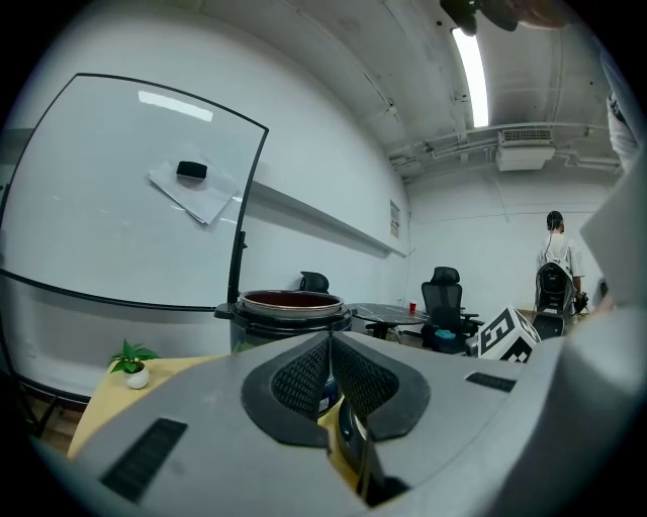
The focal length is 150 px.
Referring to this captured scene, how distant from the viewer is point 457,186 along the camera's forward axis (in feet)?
6.83

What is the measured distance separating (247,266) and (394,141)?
254.8 cm

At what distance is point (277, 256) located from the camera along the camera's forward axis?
39.26 inches

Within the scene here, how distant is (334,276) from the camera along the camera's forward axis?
1.40 metres

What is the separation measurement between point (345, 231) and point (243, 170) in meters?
1.10

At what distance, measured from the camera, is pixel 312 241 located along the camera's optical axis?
122.2cm

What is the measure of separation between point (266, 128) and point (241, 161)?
258 mm

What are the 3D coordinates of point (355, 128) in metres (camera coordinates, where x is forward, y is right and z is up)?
(1.500, 0.357, 1.573)

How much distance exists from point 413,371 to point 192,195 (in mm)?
694

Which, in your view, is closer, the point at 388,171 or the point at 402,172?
the point at 388,171

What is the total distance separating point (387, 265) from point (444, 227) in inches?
49.61

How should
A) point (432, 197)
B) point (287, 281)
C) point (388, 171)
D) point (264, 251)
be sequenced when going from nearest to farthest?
point (264, 251) < point (287, 281) < point (388, 171) < point (432, 197)

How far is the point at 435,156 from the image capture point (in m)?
1.92

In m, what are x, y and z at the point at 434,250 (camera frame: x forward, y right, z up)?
(2.289, 1.848, 0.132)

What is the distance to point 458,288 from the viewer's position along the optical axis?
1323 mm

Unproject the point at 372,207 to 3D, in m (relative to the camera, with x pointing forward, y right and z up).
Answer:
(1.664, 0.537, 0.589)

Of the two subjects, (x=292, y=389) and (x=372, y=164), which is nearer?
(x=292, y=389)

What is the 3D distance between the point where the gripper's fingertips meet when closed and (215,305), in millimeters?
582

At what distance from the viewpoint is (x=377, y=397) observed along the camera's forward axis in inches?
2.40

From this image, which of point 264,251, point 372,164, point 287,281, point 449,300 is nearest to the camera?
point 264,251

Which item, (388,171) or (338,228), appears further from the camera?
(388,171)

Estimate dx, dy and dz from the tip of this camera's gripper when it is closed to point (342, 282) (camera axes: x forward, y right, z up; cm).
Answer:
(136.8, 15.3, -17.8)

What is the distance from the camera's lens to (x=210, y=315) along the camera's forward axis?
26.86 inches

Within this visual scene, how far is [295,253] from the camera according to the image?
1104 millimetres

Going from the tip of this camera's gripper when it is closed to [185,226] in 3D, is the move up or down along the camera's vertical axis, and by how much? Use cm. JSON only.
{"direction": "up", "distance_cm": 16.5}

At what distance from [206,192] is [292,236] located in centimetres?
66.5

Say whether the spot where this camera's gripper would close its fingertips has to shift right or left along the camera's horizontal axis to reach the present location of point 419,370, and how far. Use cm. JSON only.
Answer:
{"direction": "right", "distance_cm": 3.6}
